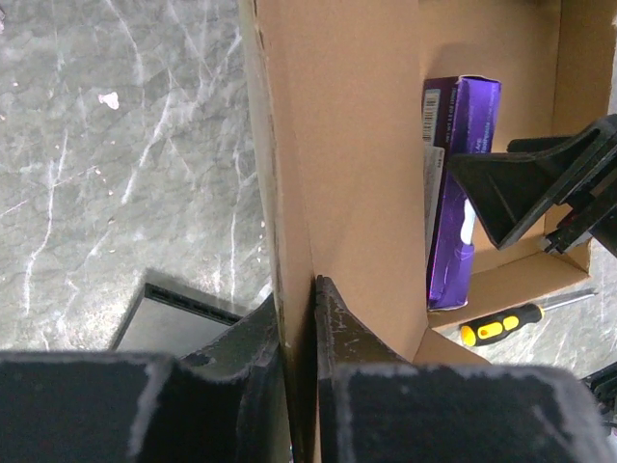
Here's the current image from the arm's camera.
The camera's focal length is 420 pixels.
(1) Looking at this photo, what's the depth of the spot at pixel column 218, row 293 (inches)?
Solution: Around 13.3 inches
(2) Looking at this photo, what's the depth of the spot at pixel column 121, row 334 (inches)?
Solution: Around 12.2 inches
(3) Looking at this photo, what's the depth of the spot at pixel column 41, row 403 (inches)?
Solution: Around 1.3 inches
